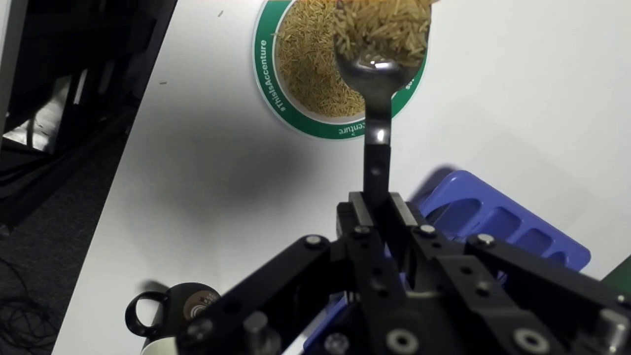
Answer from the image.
- The green-rimmed dish at x=283, y=105 and the metal spoon at x=378, y=116: which one is nearer to the camera?
- The metal spoon
- What's farther from the viewpoint: the point at x=110, y=162 or the point at x=508, y=149?
- The point at x=110, y=162
- How distant is the green-rimmed dish at x=283, y=105 from the metal spoon at x=378, y=116 (inches)? Roughly is fine.
- 7 inches
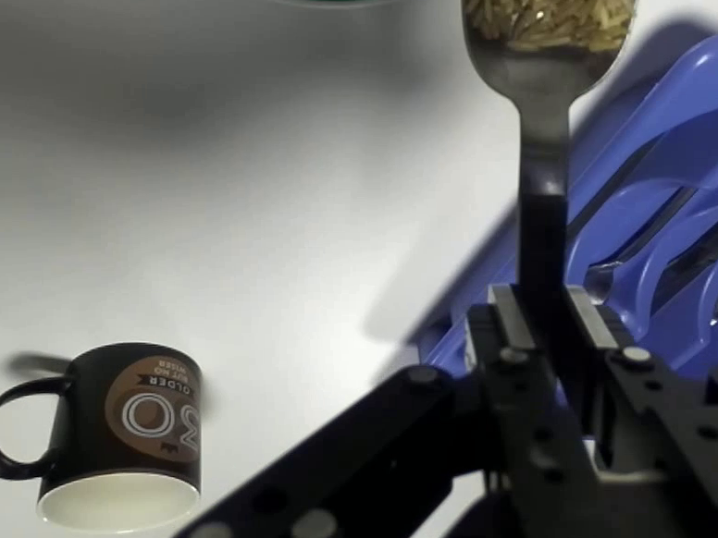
- The spoon at x=546, y=110 and the point at x=175, y=201: which one is nearer to the camera?
- The spoon at x=546, y=110
- What's farther from the viewpoint: the point at x=458, y=279 or the point at x=455, y=99?
- The point at x=458, y=279
- How distant is the point at x=346, y=138 from the spoon at x=546, y=110 (inches)? Roughly is fine.
- 7 inches
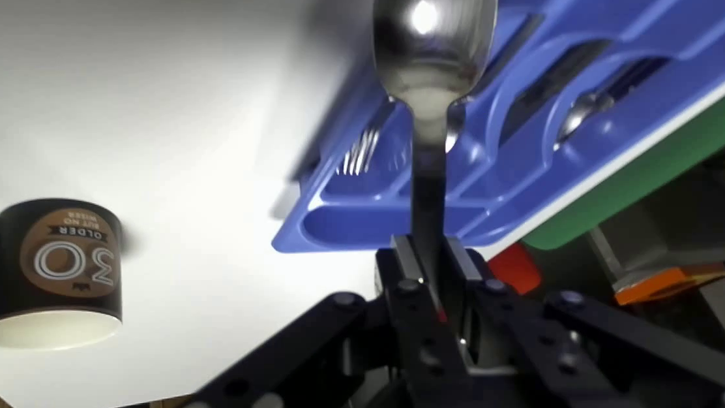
- The spoon at x=429, y=122 and the point at x=691, y=184: which one is nearer to the camera?
- The spoon at x=429, y=122
- What's farther from the viewpoint: the point at x=371, y=265 or the point at x=351, y=74?
- The point at x=371, y=265
- How distant is the point at x=197, y=386 from the spoon at x=429, y=122 (inches)? Roughly is fine.
- 43 inches
